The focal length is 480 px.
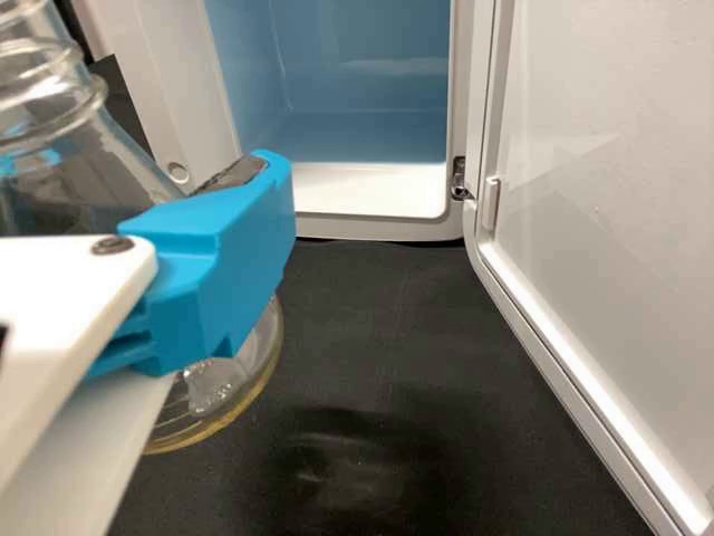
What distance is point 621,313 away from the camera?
20.8cm

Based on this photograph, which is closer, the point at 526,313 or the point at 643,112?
the point at 643,112

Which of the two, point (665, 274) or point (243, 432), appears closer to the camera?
point (665, 274)

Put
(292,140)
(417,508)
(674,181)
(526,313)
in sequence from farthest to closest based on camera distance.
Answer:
(292,140), (526,313), (417,508), (674,181)

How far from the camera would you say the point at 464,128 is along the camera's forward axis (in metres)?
0.33

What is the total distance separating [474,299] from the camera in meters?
0.34

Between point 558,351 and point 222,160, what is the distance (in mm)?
340

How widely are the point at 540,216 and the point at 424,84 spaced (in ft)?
1.02

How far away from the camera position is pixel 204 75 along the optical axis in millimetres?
415

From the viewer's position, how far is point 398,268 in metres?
0.38

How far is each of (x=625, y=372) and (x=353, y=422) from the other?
0.14m

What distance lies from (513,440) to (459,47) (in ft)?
0.76

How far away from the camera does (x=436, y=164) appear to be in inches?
17.20

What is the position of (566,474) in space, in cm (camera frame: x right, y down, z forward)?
(10.4, 9.9, 23.8)

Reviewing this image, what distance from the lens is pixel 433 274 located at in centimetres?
36.6

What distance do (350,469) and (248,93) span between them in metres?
0.38

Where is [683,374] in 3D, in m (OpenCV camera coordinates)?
(0.122, 0.039, 0.180)

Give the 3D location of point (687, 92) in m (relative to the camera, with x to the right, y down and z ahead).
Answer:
(0.106, -0.056, 0.155)

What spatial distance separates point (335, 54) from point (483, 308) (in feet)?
1.10

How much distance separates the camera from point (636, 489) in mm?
208

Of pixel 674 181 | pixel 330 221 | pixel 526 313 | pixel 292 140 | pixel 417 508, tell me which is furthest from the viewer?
pixel 292 140

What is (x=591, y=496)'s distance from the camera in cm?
22.8

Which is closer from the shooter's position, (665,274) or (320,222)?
(665,274)
